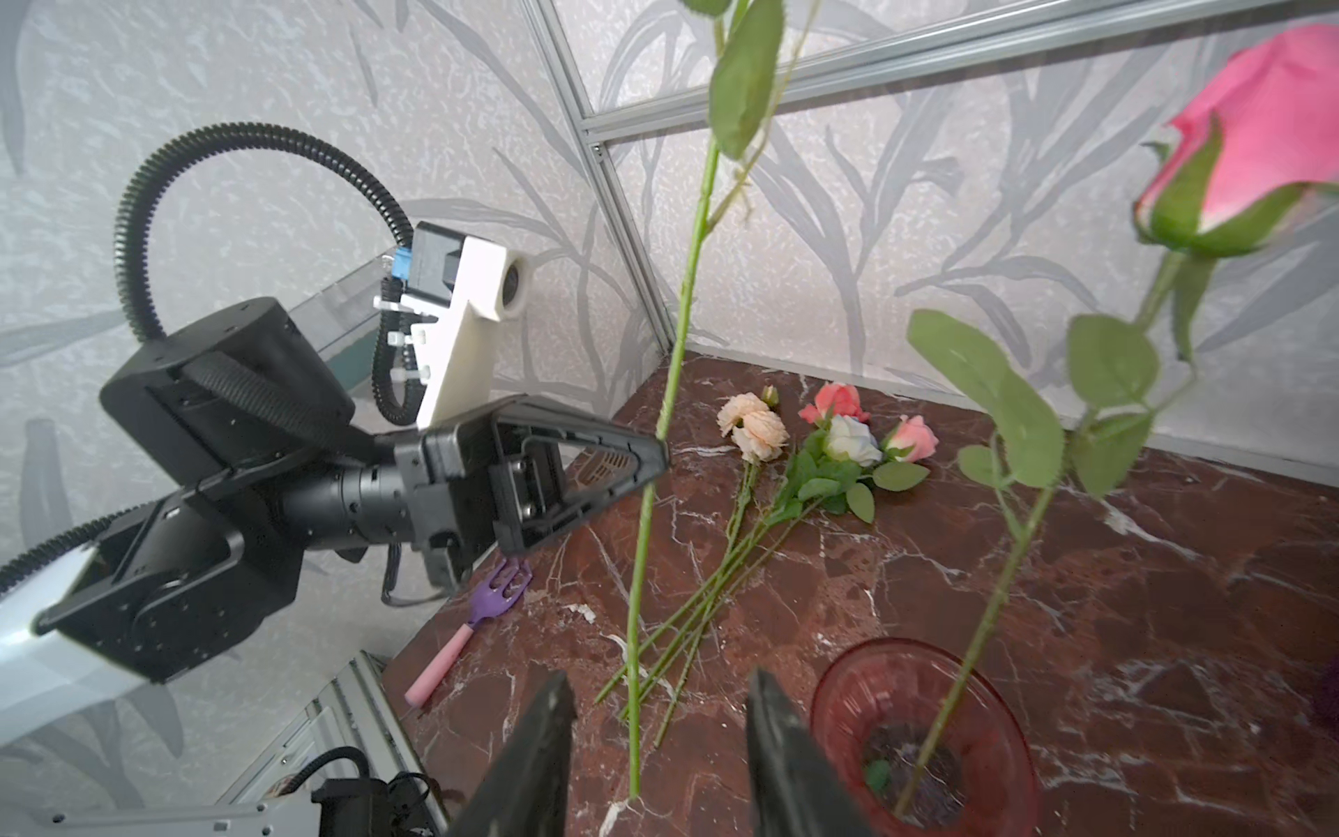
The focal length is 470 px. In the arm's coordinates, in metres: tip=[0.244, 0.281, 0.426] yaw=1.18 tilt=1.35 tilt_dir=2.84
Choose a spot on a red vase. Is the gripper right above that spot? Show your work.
Red vase: pixel (834, 689)
Where the gripper would land: below the image
Gap right in the image ≈ 0.033 m
Gap up in the image ≈ 0.073 m
Image right, in the arm's axes = (cos(yaw), sin(yaw)) = (cos(1.18), sin(1.18)) = (0.381, 0.925)
Image up, in the arm's axes = (-sin(yaw), cos(yaw)) = (-0.925, 0.381)
Move = gap right × image right + gap up × image up = 0.033 × (0.381, 0.925) + 0.073 × (-0.925, 0.381) = (-0.055, 0.058) m
Target = tip + move = (0.244, 0.281) + (-0.055, 0.058) = (0.189, 0.339) m
Distance to move = √((-0.055)² + 0.058²) = 0.080 m
Lined up (within 0.02 m)? 0.080 ≥ 0.02, so no
